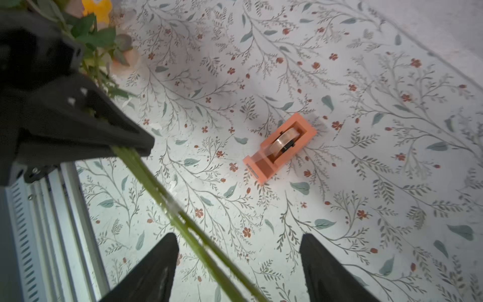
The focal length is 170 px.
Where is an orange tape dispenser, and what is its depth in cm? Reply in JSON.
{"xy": [289, 139], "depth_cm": 24.1}
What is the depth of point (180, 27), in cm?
43.0
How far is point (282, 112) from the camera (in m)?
0.330
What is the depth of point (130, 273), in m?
0.066
